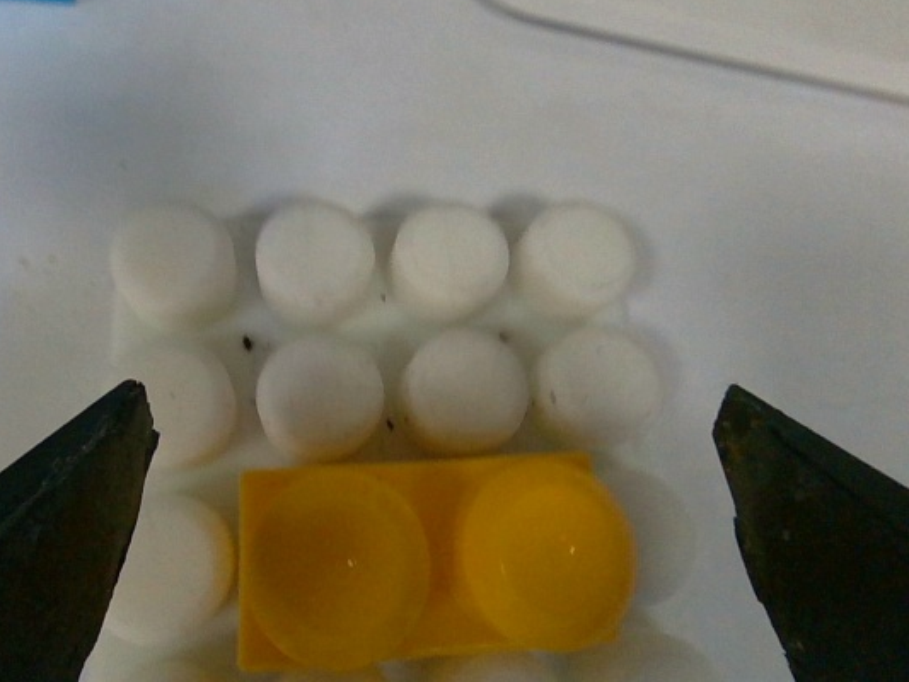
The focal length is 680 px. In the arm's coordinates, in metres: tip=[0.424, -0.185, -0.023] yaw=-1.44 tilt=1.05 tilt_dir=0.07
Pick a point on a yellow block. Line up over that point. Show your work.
Yellow block: pixel (423, 554)
Spot straight below the gripper: (379, 482)
Error right in the picture ≈ -0.001 m
Error up in the picture ≈ -0.020 m
Picture right, in the arm's axes = (cos(yaw), sin(yaw)) = (cos(-1.44), sin(-1.44)) = (0.130, -0.991)
Picture up, in the arm's axes = (-sin(yaw), cos(yaw)) = (0.991, 0.130)
Move = error right * picture right + error up * picture up = -0.001 * (0.130, -0.991) + (-0.020) * (0.991, 0.130) = (-0.020, -0.002) m
Goal = tip + move = (0.424, -0.185) + (-0.020, -0.002) = (0.404, -0.187) m
Distance to move = sqrt((-0.020)^2 + (-0.002)^2) = 0.02010 m
Lined up already (within 0.02 m)? 0.02010 >= 0.02, so no
